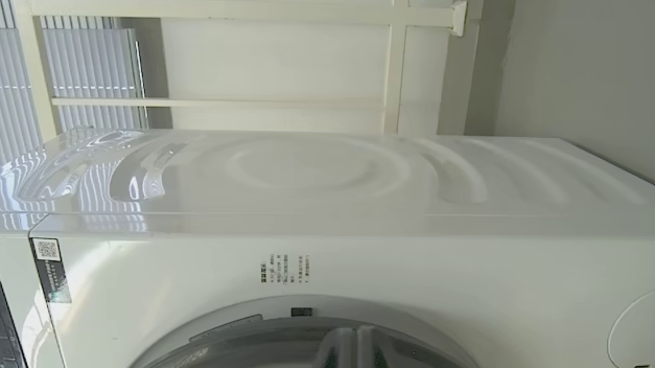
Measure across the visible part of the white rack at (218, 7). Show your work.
Real size ≈ 89.8 cm
Endpoints: (13, 13), (464, 2)
Apparent size = √((464 - 13)² + (13 - 2)²) = 451 px
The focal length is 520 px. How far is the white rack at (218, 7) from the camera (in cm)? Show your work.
Distance = focal length × real size / apparent size = 520 × 89.8 / 451 = 103.5 cm
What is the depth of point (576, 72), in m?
0.816
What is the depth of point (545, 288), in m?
0.477
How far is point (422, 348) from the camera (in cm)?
43.7
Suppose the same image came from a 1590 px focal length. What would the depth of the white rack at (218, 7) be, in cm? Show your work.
Distance = focal length × real size / apparent size = 1590 × 89.8 / 451 = 316.6 cm
